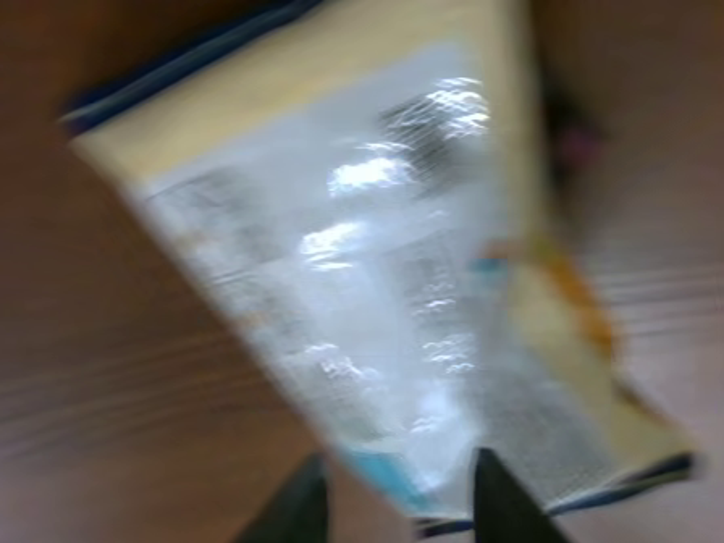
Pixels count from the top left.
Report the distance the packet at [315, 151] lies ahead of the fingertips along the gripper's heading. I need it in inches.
approx. 3.1 in
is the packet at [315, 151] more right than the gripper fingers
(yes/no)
no
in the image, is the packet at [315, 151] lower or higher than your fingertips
higher
